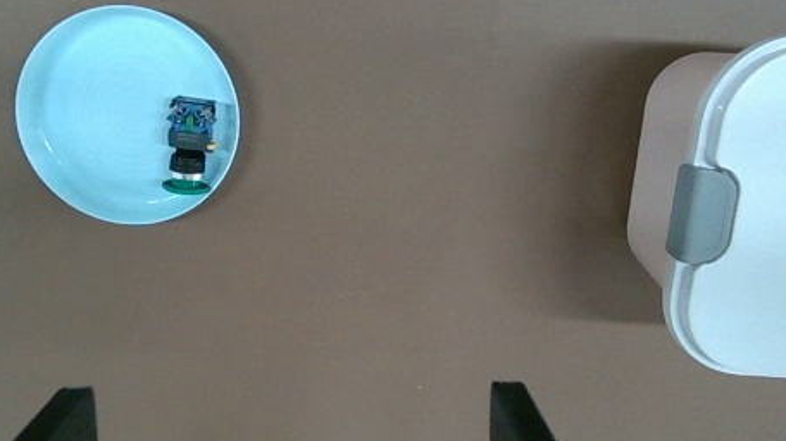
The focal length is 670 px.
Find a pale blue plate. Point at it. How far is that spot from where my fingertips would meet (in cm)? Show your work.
Where the fingertips would meet: pixel (297, 396), depth ≈ 16.4 cm
Pale blue plate: pixel (102, 76), depth ≈ 56.1 cm
Ahead = object depth − fingertip depth = 56.1 − 16.4 = 39.7 cm
Right of the fingertips ≈ -18.9 cm
Down from the fingertips ≈ -11.9 cm
Straight-line distance = √(ahead² + right² + down²) = √(39.7² + (-18.9)² + (-11.9)²) = 45.6 cm
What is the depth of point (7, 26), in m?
0.554
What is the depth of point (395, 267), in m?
0.604
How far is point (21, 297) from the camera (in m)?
0.608
